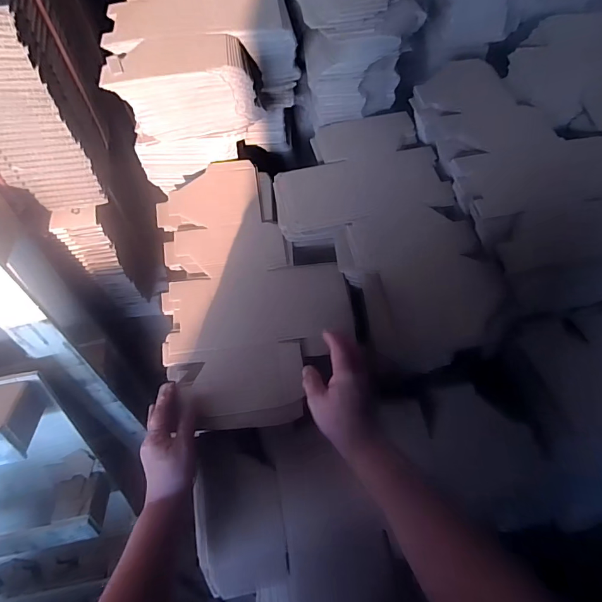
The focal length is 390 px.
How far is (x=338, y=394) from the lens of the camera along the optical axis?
0.409 m

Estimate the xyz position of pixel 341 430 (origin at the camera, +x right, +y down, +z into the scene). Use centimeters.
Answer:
(4.1, 13.1, 39.6)

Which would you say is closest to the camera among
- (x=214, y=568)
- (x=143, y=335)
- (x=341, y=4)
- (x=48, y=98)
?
(x=214, y=568)

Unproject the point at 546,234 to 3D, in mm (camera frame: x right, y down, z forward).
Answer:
(349, -95, 556)

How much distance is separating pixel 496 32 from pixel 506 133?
0.292 metres

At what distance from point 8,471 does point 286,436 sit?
2.543 ft

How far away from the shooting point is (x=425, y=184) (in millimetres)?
630

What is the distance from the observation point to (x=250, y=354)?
1.784 feet

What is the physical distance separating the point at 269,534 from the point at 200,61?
2.041 ft

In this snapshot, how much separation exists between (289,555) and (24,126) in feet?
2.221

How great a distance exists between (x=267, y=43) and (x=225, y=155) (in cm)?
18.9

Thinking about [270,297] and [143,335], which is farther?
[143,335]

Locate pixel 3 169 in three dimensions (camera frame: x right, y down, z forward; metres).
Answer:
(-0.459, -0.202, 0.604)

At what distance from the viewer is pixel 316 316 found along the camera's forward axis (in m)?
0.566

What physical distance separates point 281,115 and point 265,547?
0.692m

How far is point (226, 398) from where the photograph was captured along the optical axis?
0.509 meters

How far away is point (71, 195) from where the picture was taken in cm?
67.7

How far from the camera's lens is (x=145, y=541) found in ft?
1.301

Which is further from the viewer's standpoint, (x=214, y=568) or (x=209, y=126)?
(x=209, y=126)

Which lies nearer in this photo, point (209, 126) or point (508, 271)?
point (508, 271)

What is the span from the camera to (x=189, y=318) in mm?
559

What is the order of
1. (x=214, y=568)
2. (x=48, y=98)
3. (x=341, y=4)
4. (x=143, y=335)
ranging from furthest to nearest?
(x=143, y=335)
(x=341, y=4)
(x=48, y=98)
(x=214, y=568)

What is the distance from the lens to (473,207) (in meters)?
0.567
